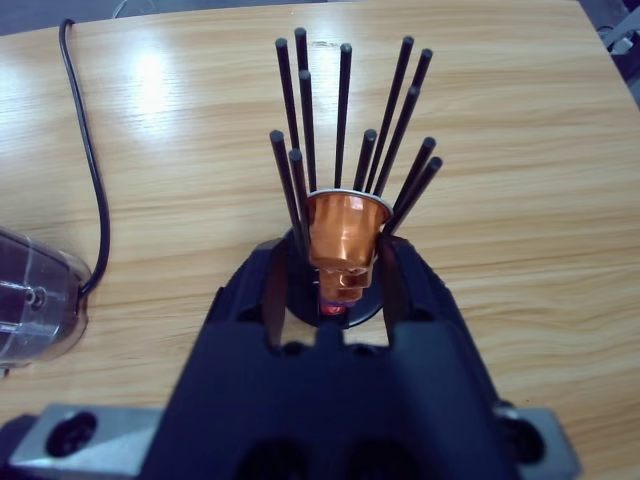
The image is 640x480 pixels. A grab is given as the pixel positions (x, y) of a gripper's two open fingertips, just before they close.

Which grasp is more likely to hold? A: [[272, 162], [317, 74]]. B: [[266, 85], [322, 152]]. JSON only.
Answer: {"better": "B", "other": "blocked"}

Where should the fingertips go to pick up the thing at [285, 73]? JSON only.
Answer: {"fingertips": [[259, 81], [337, 153]]}

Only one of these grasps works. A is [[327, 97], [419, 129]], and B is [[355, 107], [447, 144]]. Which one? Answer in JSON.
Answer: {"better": "B", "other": "blocked"}

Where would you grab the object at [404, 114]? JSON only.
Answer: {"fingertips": [[363, 116], [438, 138]]}

